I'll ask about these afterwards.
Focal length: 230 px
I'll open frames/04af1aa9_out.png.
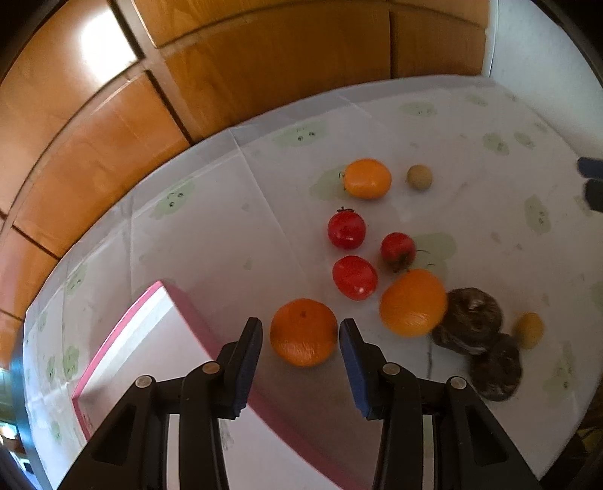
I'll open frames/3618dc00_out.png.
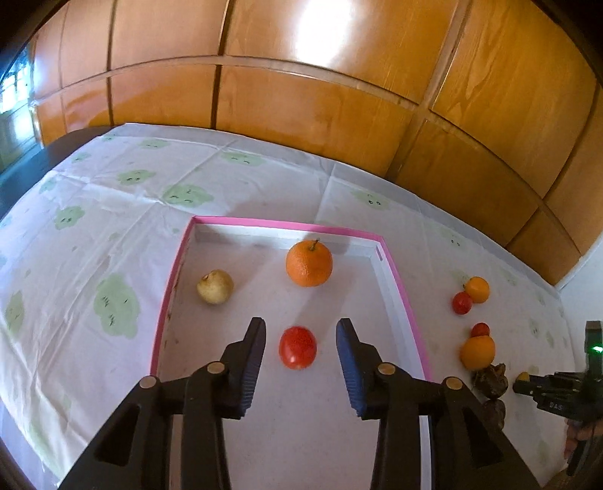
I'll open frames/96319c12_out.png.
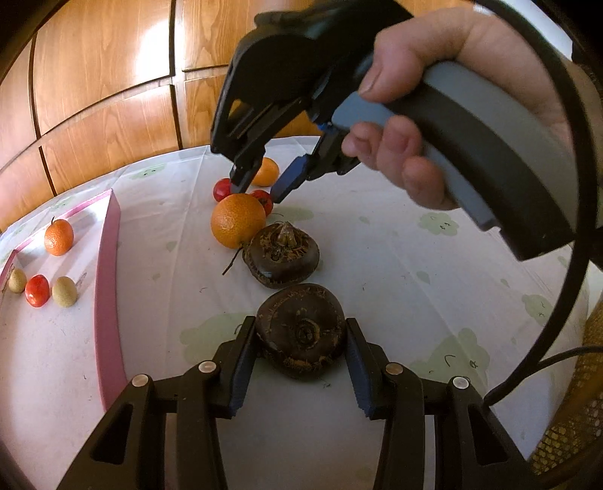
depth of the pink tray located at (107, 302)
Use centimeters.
about 10.6 centimeters

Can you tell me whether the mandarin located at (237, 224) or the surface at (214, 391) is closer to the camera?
the surface at (214, 391)

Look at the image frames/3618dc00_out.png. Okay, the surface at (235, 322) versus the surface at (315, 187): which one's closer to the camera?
the surface at (235, 322)

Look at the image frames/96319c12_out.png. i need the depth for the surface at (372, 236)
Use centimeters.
about 19.3 centimeters

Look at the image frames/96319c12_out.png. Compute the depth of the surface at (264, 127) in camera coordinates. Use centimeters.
about 11.8 centimeters

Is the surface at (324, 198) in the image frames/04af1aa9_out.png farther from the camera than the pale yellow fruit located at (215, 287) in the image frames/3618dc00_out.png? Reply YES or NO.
YES

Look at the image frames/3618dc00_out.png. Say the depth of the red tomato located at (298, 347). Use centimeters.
about 14.2 centimeters

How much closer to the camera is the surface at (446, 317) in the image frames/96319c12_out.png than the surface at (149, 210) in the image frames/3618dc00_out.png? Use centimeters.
8.7 centimeters

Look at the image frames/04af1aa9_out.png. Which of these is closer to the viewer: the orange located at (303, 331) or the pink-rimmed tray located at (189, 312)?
the orange

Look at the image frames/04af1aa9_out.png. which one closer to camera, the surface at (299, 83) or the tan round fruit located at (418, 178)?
the tan round fruit located at (418, 178)

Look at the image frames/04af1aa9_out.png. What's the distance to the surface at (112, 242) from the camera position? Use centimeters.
about 22.6 centimeters

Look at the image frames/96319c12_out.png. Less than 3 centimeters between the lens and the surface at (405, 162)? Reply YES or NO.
NO

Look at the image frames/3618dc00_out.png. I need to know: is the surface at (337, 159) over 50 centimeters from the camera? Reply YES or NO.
NO

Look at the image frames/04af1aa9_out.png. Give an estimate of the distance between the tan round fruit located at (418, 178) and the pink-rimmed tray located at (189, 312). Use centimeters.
about 21.0 centimeters

